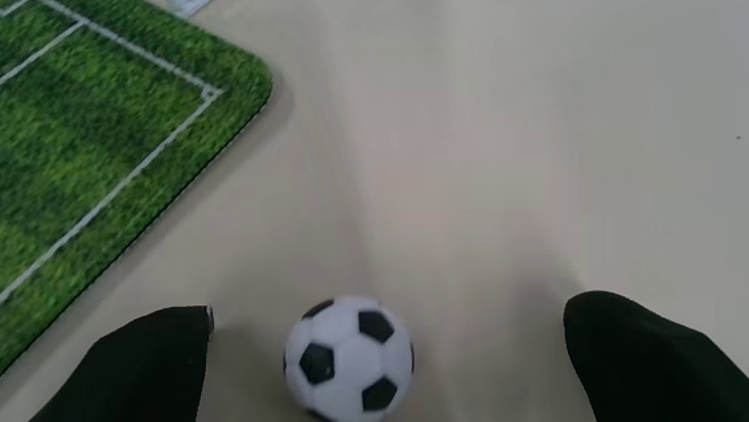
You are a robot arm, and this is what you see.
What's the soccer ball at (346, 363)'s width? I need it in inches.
Close to 0.9 in.
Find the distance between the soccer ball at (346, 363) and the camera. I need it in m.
0.088 m from the camera.
